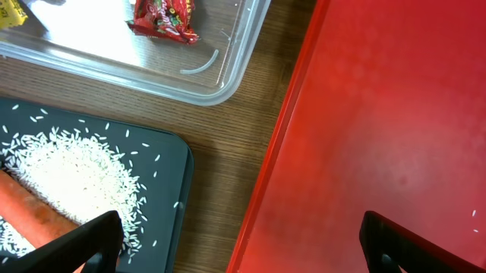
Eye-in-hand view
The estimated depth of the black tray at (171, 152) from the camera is 23 cm.
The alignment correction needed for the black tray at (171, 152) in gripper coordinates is 7 cm to the left and 4 cm down.
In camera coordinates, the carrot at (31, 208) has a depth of 21 cm.
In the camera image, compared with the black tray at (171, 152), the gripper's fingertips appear lower.
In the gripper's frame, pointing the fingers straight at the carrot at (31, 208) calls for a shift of 18 cm to the left and 8 cm down.
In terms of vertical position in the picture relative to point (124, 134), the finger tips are further down.
